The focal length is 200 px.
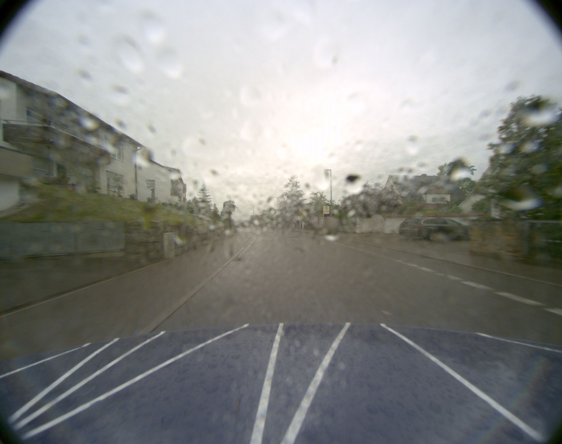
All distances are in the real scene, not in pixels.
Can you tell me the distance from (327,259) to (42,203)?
11416mm

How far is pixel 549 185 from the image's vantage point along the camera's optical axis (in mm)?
6024

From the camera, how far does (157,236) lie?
8.09 m

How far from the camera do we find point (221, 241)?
16.8 meters

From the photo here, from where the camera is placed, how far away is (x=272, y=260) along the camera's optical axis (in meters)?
8.61

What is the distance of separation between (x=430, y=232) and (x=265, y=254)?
9.96 meters

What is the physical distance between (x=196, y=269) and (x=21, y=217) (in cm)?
608

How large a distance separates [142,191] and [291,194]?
33639 mm

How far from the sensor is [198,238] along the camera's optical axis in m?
12.0

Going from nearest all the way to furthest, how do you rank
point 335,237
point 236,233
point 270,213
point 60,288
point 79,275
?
point 60,288, point 79,275, point 335,237, point 236,233, point 270,213

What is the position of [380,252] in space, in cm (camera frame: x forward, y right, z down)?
(968, 481, 138)

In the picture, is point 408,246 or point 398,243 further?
point 398,243

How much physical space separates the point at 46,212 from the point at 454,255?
15786 mm

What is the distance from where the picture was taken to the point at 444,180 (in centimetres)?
3719

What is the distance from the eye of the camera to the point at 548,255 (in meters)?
6.60

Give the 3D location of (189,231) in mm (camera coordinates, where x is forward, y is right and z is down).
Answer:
(11063, -5196, 405)

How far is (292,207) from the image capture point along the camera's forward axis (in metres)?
54.3

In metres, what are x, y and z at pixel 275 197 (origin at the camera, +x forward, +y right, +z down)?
(51.38, -1.82, -6.99)

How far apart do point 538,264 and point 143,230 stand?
13.3 meters

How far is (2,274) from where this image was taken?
5.06 meters

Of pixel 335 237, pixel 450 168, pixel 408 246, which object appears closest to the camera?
pixel 408 246

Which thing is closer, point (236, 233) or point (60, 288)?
point (60, 288)

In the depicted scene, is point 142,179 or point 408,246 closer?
point 408,246
